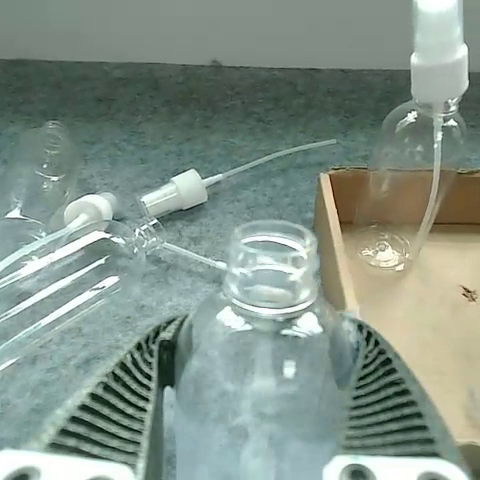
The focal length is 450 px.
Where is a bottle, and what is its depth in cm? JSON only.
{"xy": [423, 132], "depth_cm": 21.1}
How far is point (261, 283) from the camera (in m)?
0.110
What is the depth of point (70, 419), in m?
0.084
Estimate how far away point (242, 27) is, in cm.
42.0
